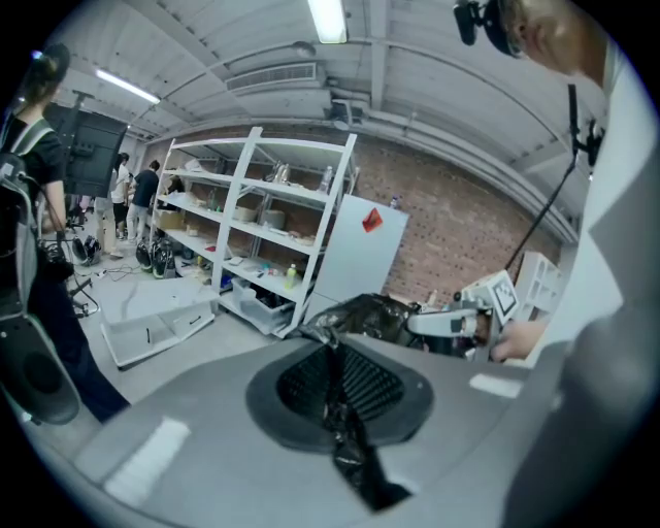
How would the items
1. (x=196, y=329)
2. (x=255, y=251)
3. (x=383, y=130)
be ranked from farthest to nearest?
(x=255, y=251)
(x=383, y=130)
(x=196, y=329)

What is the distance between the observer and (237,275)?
6.424 feet

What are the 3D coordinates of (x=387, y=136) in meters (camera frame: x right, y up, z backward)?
(0.724, 1.523, -1.607)

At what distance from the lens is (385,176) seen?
1721mm

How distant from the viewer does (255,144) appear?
1.285 m

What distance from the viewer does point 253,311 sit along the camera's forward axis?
1377 millimetres

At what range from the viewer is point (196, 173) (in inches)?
56.66

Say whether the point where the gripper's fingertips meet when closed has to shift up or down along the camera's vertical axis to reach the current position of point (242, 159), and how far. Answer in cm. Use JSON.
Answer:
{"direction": "up", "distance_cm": 104.3}

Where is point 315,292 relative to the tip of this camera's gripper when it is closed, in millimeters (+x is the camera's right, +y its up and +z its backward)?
(-133, -244, -1220)

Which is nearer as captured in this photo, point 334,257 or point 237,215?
point 334,257

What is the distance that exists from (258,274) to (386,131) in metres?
2.080

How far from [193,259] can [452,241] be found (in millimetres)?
3740

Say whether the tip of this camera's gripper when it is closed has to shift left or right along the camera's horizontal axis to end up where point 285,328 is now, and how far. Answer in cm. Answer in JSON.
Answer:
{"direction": "left", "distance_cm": 45.5}

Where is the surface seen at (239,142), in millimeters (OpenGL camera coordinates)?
(-953, 1227, -1306)

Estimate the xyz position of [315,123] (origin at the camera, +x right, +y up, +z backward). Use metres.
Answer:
(-0.187, 1.755, -1.661)

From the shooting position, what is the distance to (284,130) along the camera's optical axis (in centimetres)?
188.9

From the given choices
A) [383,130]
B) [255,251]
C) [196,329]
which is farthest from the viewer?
[255,251]

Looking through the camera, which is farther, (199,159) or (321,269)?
(199,159)

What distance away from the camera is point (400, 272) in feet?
5.922

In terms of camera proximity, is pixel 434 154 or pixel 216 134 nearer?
pixel 434 154

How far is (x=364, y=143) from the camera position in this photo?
5.637 ft

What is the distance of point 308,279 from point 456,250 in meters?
1.822

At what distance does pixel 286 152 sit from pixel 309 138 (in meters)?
0.706

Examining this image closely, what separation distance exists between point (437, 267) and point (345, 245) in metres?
1.323

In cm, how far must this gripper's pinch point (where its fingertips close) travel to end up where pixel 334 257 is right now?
115.2

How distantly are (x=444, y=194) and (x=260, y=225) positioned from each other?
232.7 cm

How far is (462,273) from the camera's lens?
1658 mm
